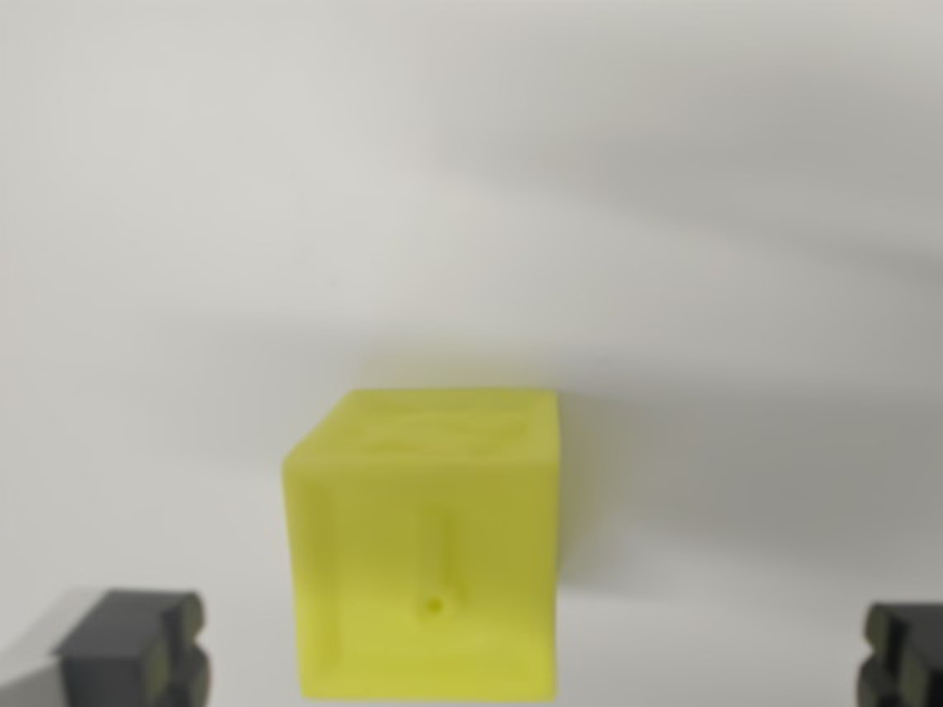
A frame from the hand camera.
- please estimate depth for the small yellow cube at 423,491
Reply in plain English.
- The camera sees the small yellow cube at 423,491 at a depth of 16.7 centimeters.
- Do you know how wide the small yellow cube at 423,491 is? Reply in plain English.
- A gripper closing on the small yellow cube at 423,491 needs an opening of about 5.4 centimeters.
